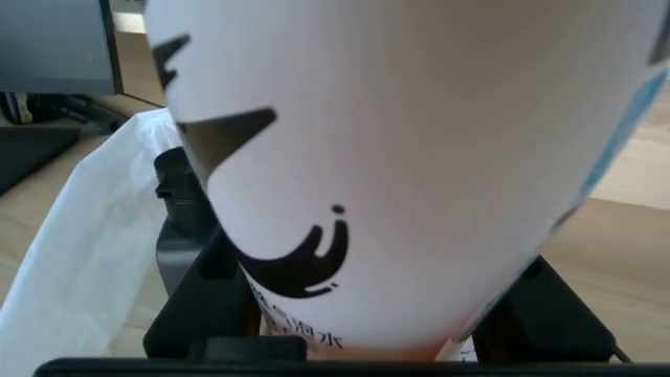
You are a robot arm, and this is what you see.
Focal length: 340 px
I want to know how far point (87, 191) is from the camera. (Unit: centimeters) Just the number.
21.1
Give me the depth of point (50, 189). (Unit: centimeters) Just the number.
41.0
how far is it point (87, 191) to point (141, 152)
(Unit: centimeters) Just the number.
4.3
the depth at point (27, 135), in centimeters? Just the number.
49.4
